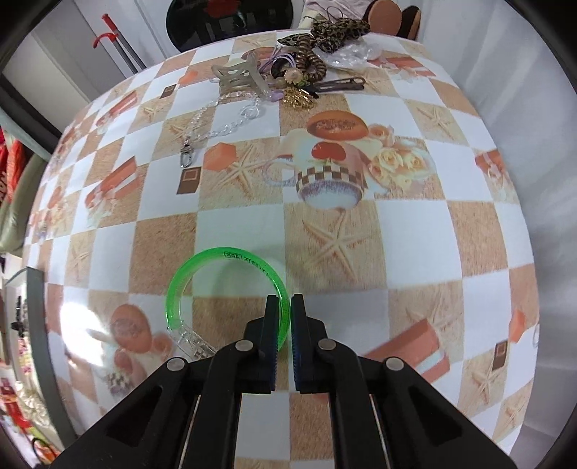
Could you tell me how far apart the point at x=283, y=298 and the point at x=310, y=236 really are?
Somewhere around 1.9 inches.

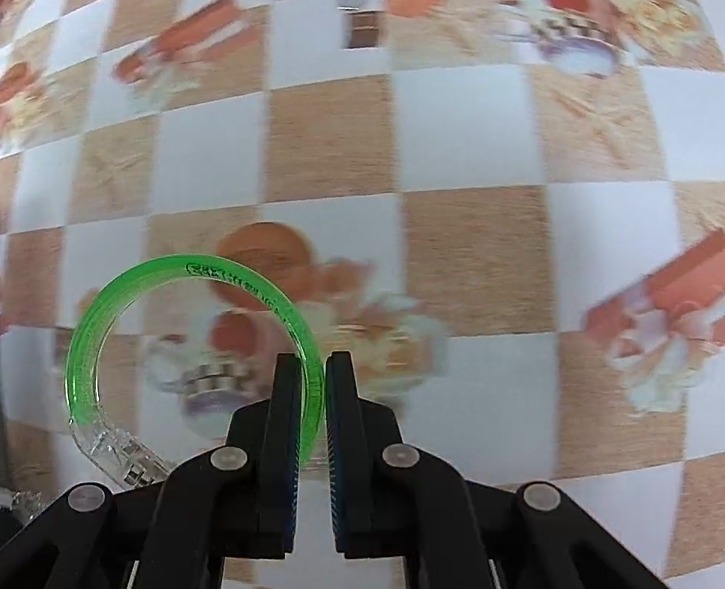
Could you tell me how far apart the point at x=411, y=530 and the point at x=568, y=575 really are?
Somewhere around 1.0 inches.

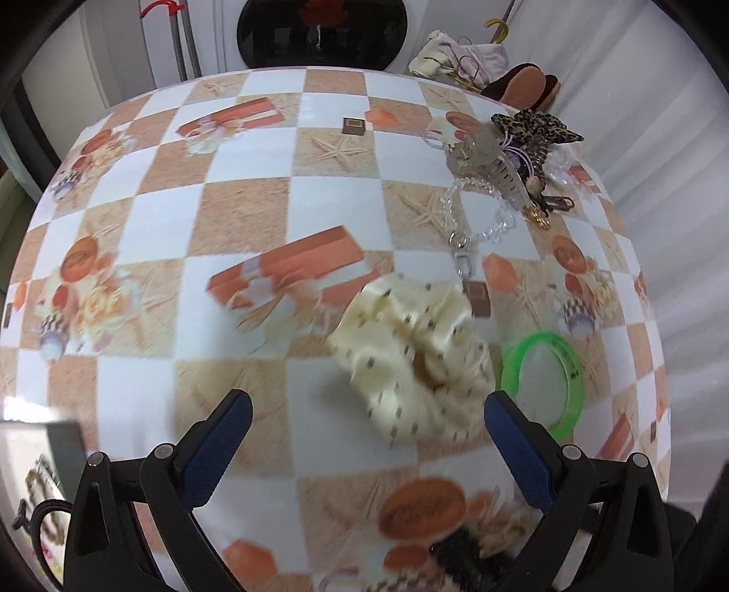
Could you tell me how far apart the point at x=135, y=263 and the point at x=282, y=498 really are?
Somewhere around 6.8 inches.

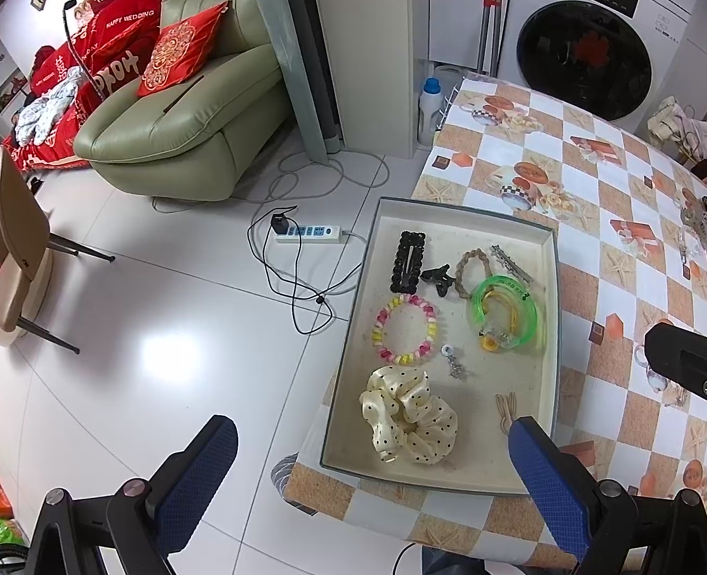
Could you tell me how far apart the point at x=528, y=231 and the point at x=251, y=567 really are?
Somewhere around 42.5 inches.

